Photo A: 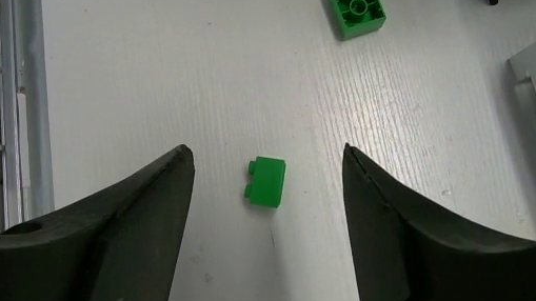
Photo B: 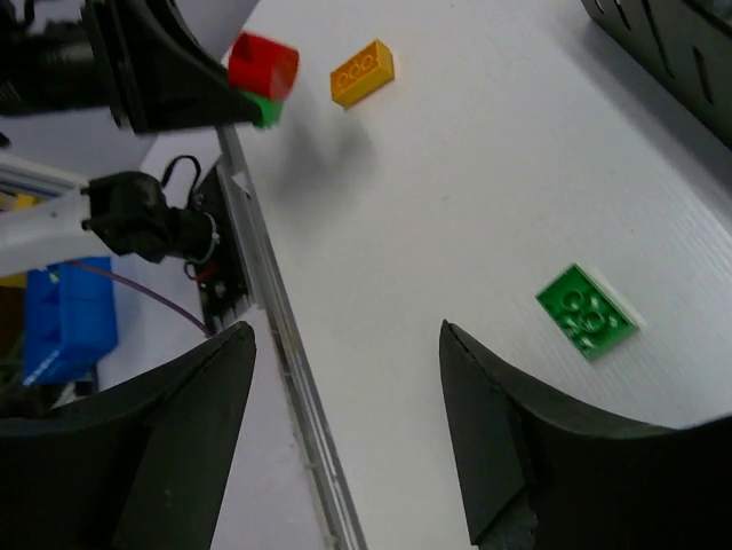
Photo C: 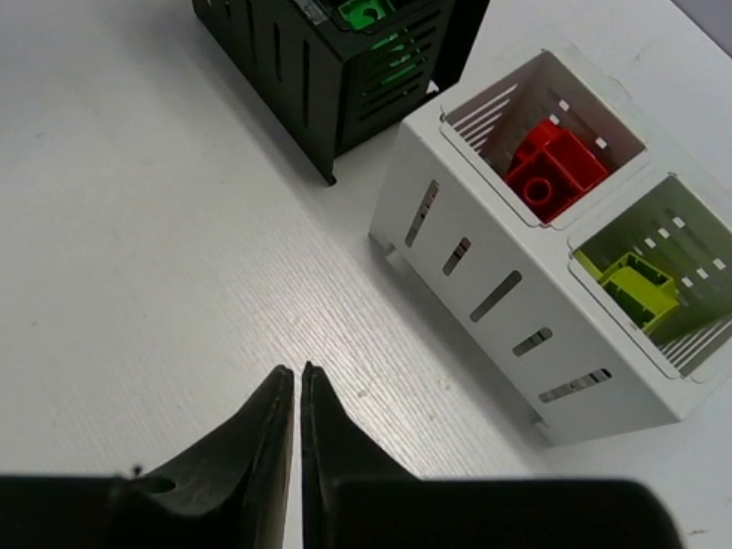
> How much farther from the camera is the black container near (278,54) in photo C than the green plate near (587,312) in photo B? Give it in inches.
4.0 in
